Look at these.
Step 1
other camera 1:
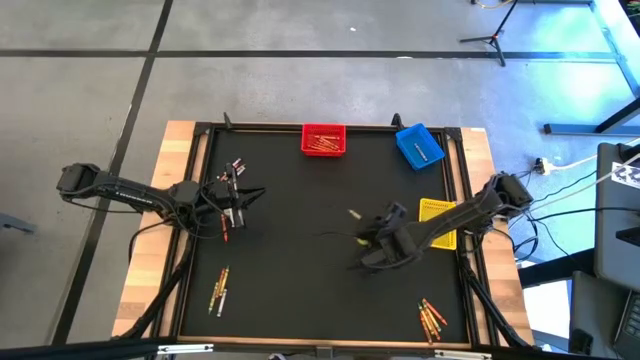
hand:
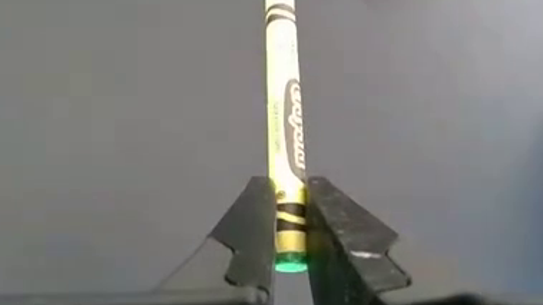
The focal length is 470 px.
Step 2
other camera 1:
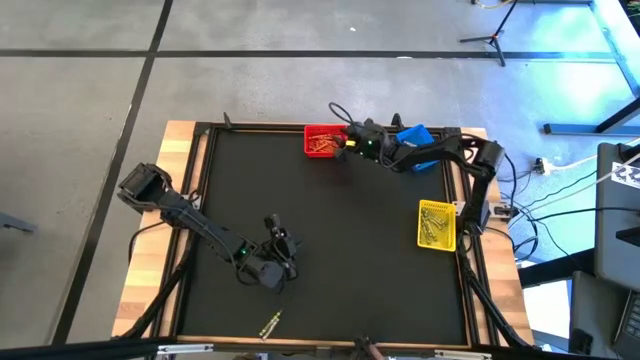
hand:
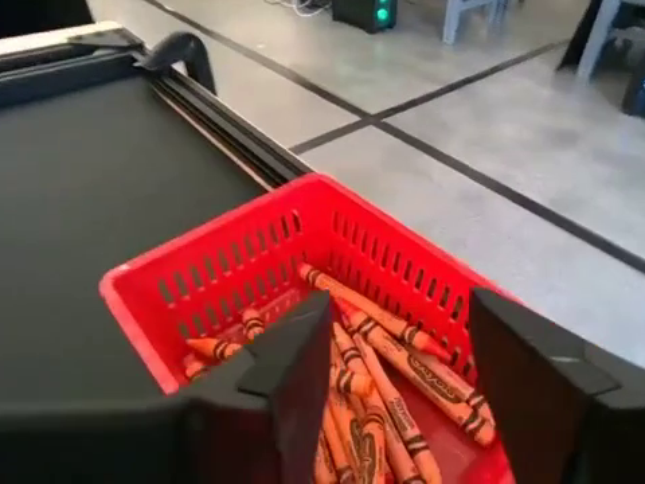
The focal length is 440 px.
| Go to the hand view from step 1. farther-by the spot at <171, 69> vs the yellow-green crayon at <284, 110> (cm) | 12.2 |
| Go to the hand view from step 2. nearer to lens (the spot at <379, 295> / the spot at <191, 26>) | spot at <379, 295> |
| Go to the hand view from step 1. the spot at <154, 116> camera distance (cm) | 23.3 |
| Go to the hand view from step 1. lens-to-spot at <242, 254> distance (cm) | 7.2 |
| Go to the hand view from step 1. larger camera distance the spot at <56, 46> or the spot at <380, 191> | spot at <380, 191> |
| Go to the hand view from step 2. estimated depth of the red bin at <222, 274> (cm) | 20.9 |
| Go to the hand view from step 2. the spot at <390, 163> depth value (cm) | 179.0 |
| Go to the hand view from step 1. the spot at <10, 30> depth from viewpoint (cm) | 21.2 |
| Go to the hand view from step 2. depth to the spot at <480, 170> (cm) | 176.0 |
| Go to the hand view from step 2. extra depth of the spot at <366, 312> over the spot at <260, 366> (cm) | 14.0 |
